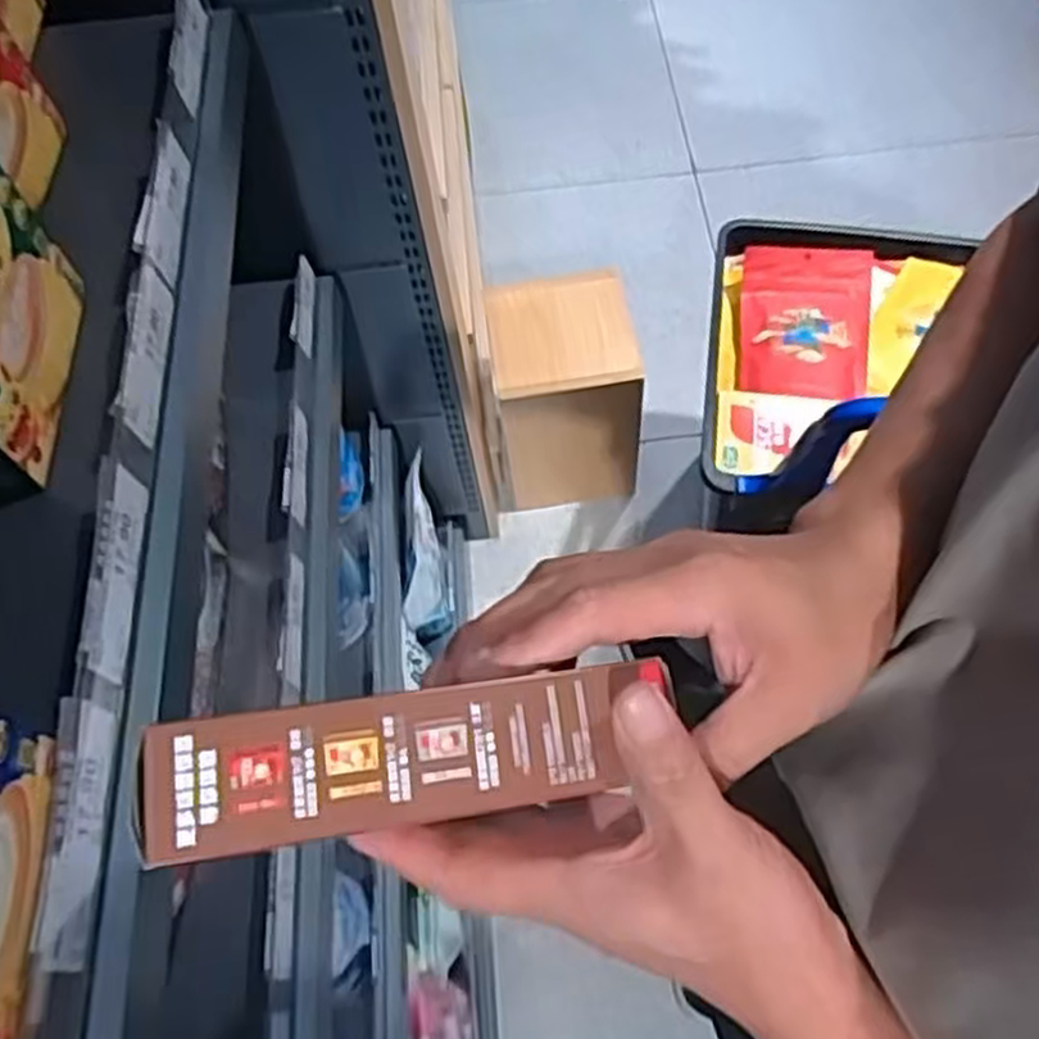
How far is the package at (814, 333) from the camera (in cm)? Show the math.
Opposite edges: (804, 246), (804, 398)
Real size: about 17.2 cm
Apparent size = 398 - 246 = 152 px
Focal length: about 980 px
Distance = focal length * real size / apparent size = 980 * 17.2 / 152 = 110.9 cm
